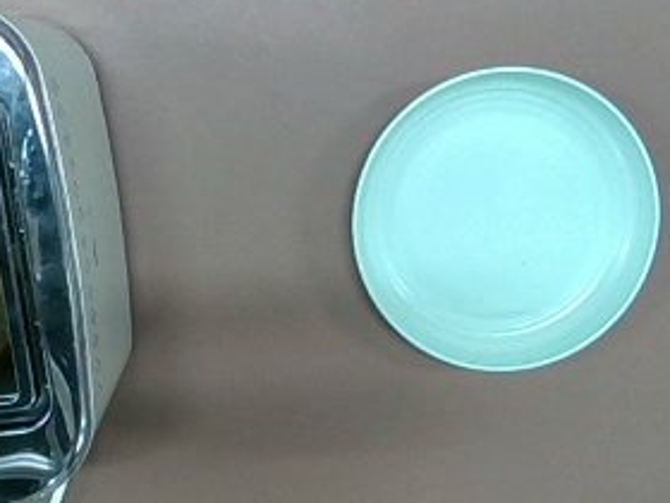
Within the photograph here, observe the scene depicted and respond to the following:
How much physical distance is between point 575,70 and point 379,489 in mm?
314

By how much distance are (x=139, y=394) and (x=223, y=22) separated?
25.7 centimetres

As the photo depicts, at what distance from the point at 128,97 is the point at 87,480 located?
268 millimetres

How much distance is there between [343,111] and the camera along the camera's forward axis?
0.61m

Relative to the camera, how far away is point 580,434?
0.67 metres

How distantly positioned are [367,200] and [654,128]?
0.645ft

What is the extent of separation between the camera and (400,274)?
2.052 ft

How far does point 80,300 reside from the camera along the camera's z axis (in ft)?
1.45

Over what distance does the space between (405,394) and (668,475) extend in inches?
7.69

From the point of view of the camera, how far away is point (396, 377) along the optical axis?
64.8 centimetres

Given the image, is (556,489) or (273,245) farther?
(556,489)

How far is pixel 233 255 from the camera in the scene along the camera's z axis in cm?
62.1

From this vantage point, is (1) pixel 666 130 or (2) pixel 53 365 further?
(1) pixel 666 130

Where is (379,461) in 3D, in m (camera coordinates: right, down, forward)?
(0.029, 0.145, 0.659)

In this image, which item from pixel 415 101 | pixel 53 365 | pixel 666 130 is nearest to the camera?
pixel 53 365

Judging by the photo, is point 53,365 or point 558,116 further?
point 558,116

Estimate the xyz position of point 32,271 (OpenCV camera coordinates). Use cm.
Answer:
(-14.4, 1.0, 43.1)

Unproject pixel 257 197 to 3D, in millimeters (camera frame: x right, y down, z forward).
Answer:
(-53, -36, 615)

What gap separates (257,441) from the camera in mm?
648

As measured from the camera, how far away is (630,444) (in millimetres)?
673

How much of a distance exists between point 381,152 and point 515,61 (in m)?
0.11

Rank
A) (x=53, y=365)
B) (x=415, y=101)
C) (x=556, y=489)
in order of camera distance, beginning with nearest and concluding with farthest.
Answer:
1. (x=53, y=365)
2. (x=415, y=101)
3. (x=556, y=489)

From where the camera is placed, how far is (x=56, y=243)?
43.0cm
